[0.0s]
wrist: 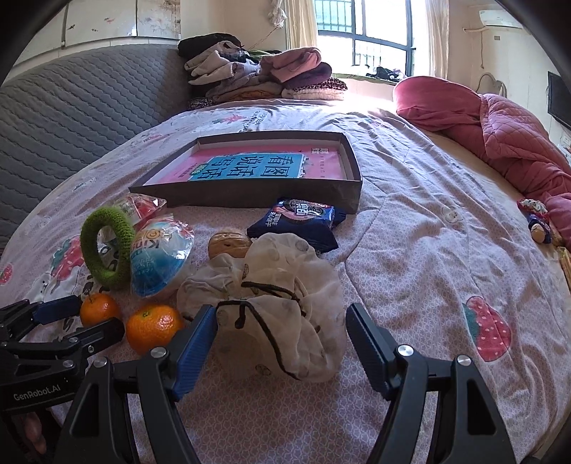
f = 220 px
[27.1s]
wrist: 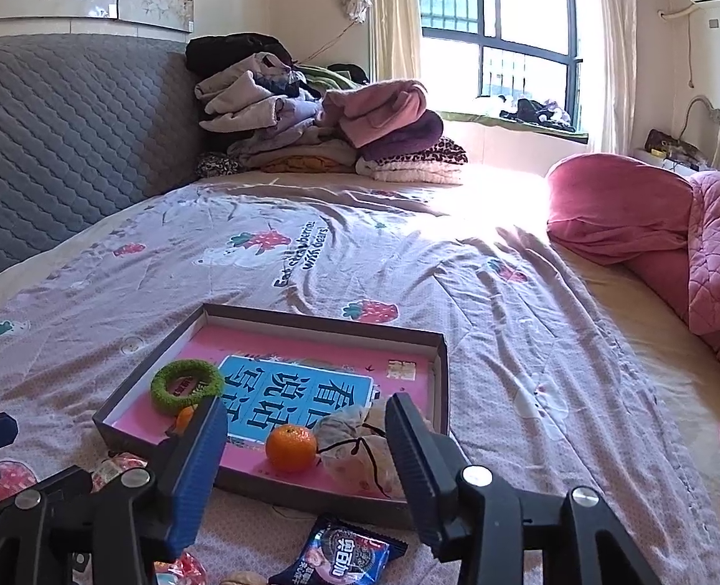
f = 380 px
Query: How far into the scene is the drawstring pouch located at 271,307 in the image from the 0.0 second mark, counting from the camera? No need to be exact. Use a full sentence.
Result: The depth of the drawstring pouch located at 271,307 in the image from the 0.0 second mark is 4 in.
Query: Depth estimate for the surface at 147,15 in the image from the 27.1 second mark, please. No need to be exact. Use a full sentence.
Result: The camera's distance to the surface at 147,15 in the image from the 27.1 second mark comes out to 44 in.
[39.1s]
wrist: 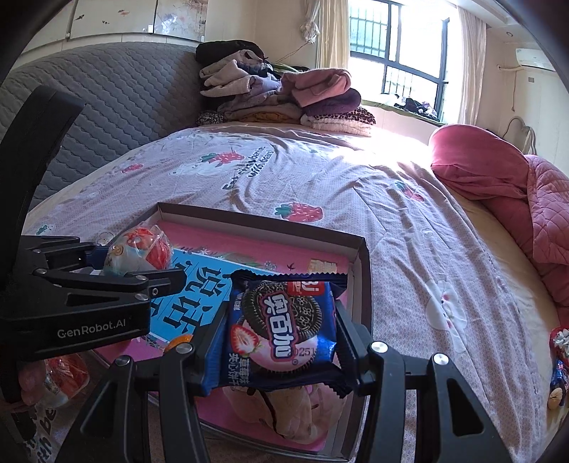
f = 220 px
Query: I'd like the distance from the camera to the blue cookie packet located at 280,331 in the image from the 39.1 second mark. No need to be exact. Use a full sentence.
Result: The blue cookie packet located at 280,331 in the image from the 39.1 second mark lies at roughly 4 in from the camera.
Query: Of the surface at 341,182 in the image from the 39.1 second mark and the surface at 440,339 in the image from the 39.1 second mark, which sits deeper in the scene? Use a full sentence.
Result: Between the surface at 341,182 in the image from the 39.1 second mark and the surface at 440,339 in the image from the 39.1 second mark, the object deeper in the scene is the surface at 341,182 in the image from the 39.1 second mark.
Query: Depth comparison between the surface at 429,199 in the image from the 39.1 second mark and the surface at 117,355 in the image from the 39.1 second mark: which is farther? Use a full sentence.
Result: Of the surface at 429,199 in the image from the 39.1 second mark and the surface at 117,355 in the image from the 39.1 second mark, the one with the larger depth is the surface at 429,199 in the image from the 39.1 second mark.
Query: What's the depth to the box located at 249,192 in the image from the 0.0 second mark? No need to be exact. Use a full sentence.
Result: By my estimate, the box located at 249,192 in the image from the 0.0 second mark is 9 in from the camera.
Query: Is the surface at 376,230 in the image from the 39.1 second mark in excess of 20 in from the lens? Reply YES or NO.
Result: NO.
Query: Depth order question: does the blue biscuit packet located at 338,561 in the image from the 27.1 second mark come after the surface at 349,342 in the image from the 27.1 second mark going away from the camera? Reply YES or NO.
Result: NO.
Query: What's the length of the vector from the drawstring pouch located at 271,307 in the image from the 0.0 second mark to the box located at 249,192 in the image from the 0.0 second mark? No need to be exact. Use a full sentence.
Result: The actual distance between the drawstring pouch located at 271,307 in the image from the 0.0 second mark and the box located at 249,192 in the image from the 0.0 second mark is close to 6 in.
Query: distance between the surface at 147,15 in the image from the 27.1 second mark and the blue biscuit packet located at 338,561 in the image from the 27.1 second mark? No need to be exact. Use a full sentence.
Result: The straight-line distance between the surface at 147,15 in the image from the 27.1 second mark and the blue biscuit packet located at 338,561 in the image from the 27.1 second mark is 74 in.
